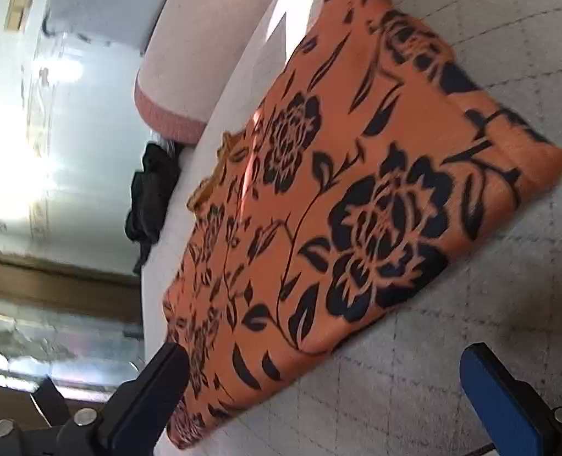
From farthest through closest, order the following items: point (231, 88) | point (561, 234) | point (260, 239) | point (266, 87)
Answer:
point (231, 88) → point (266, 87) → point (260, 239) → point (561, 234)

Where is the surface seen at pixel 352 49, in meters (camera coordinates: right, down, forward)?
(0.039, -0.104, 0.174)

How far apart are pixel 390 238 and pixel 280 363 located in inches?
3.92

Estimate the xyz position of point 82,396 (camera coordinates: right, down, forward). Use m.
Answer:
(-0.733, 0.582, 0.948)

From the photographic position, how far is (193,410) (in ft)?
0.976

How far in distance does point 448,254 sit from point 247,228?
6.96 inches

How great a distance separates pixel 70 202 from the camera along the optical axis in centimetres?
120.1

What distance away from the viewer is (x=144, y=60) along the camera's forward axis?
72.5 centimetres

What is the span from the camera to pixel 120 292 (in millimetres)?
1320

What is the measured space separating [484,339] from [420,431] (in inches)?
2.09

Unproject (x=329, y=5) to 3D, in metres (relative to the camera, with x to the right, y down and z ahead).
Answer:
(0.030, -0.166, 0.211)

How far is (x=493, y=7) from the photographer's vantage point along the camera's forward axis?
0.391 feet

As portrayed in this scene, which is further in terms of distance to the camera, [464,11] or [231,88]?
[231,88]

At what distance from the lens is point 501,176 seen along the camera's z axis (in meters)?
0.094

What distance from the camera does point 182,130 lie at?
78.2 cm

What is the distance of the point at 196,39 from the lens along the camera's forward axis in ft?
2.079

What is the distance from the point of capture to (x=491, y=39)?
0.396 feet

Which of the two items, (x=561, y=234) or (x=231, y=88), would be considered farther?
(x=231, y=88)

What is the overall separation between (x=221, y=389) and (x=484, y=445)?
198mm

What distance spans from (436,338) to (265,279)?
109 millimetres

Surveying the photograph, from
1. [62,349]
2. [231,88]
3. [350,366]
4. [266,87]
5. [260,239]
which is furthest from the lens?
[62,349]

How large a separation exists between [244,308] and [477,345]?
15.7 centimetres

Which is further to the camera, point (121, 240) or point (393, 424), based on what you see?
point (121, 240)
